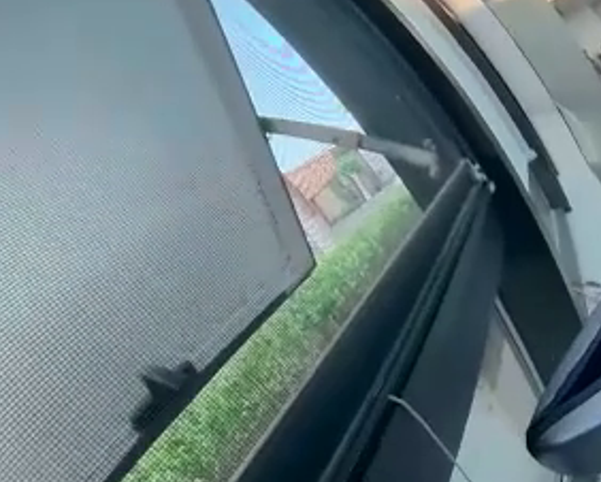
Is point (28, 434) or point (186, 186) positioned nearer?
point (28, 434)

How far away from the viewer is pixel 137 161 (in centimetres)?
45.3

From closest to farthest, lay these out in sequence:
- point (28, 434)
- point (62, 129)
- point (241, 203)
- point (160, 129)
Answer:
point (28, 434) < point (62, 129) < point (160, 129) < point (241, 203)

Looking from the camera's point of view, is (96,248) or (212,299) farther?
(212,299)

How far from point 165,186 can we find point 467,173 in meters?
0.425

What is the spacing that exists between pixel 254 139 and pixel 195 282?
28.3cm

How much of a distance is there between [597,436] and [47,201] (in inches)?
19.93

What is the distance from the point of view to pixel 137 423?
1.143 ft

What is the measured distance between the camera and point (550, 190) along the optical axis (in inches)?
71.81

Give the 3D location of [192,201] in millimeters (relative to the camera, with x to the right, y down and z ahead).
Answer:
(-167, -66, 511)

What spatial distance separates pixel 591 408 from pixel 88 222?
1.601 ft

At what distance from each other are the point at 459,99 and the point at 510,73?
8.781 ft

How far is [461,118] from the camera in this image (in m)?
0.436

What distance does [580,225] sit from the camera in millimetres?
1602

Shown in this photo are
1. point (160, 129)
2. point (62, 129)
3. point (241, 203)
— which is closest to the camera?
point (62, 129)

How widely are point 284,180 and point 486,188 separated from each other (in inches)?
13.85

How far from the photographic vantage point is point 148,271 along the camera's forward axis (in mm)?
431

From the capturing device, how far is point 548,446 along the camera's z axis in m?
0.081

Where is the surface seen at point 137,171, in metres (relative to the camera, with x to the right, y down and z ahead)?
(-0.228, -0.106, 0.450)

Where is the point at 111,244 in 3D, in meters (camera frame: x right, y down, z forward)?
(-0.246, -0.006, 0.402)

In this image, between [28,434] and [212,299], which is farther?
[212,299]

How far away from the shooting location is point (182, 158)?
50.9cm

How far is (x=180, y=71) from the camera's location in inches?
20.80
